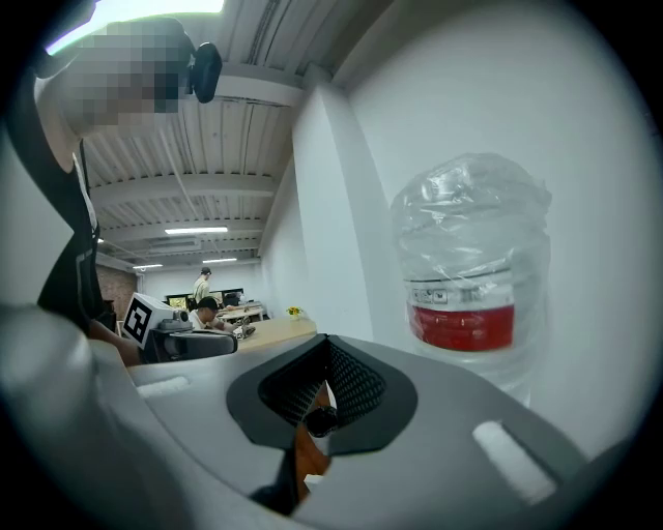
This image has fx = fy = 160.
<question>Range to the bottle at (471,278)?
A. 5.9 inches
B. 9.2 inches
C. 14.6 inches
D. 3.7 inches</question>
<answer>A. 5.9 inches</answer>
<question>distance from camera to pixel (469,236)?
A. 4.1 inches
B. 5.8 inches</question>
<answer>B. 5.8 inches</answer>
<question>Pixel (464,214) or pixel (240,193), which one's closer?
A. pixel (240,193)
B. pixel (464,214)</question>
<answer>B. pixel (464,214)</answer>
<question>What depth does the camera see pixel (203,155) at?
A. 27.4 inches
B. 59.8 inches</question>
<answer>B. 59.8 inches</answer>
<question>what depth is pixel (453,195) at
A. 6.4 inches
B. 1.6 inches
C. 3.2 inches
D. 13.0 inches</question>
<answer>A. 6.4 inches</answer>
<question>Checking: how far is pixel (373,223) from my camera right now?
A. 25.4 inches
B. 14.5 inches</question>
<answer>A. 25.4 inches</answer>
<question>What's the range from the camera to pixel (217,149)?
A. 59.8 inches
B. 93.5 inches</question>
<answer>A. 59.8 inches</answer>
